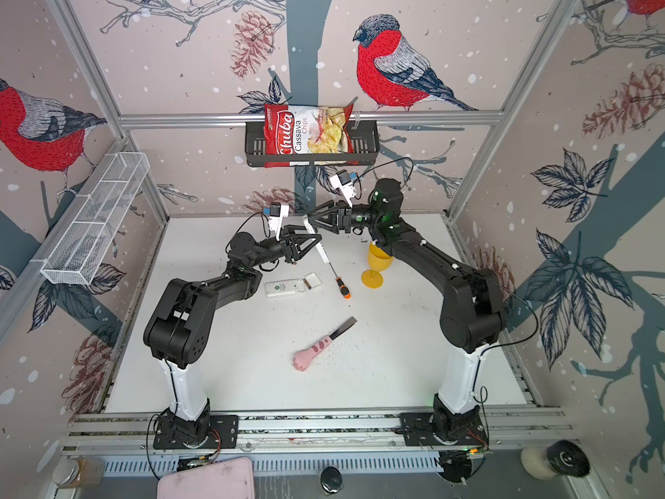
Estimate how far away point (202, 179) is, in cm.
115.6
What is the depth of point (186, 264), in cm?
108.7
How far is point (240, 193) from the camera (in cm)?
120.6
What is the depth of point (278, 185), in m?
1.186
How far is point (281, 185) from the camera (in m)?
1.184
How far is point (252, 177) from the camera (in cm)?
114.4
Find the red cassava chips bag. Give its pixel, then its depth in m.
(295, 136), 0.888 m
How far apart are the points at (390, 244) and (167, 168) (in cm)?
84.4
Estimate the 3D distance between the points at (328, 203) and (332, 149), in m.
0.198
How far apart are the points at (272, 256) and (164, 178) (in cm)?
62.6
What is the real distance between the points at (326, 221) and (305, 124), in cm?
29.7
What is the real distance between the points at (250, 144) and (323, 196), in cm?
39.7
